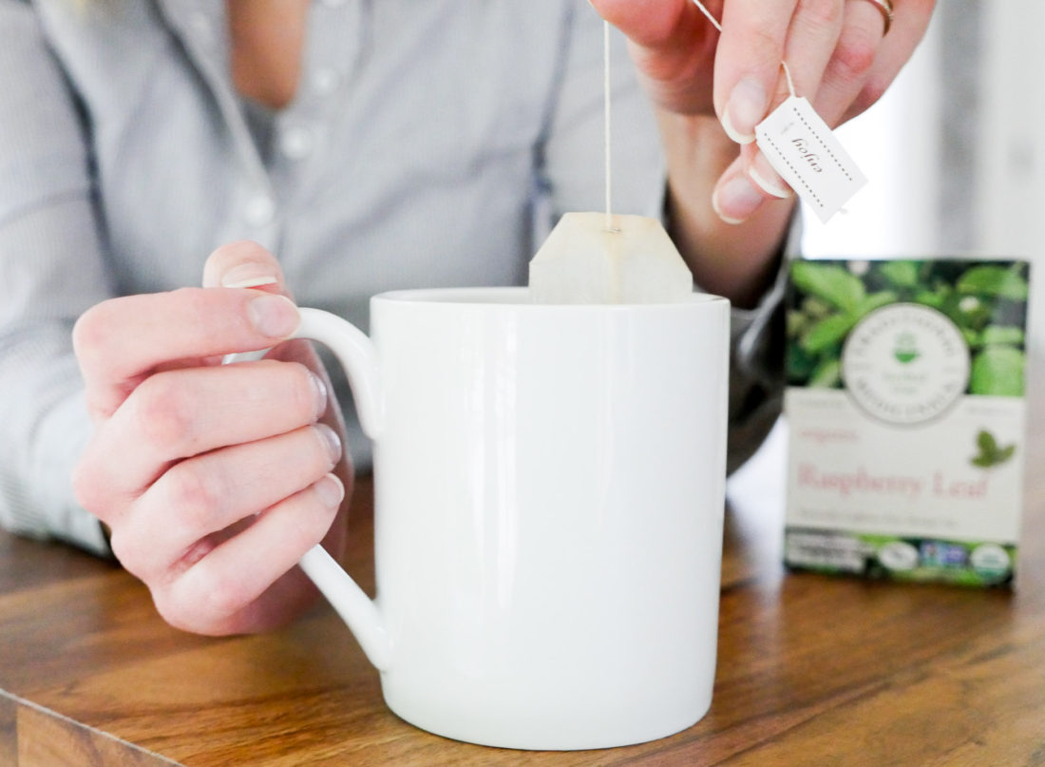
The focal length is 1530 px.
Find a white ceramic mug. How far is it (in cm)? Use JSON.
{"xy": [537, 511], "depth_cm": 33.2}
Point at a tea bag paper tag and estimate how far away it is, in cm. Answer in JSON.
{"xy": [808, 157], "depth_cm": 35.1}
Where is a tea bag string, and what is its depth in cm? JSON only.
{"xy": [606, 124], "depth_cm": 37.6}
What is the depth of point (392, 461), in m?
0.349
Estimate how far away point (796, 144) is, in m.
0.352
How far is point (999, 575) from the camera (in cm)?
43.9
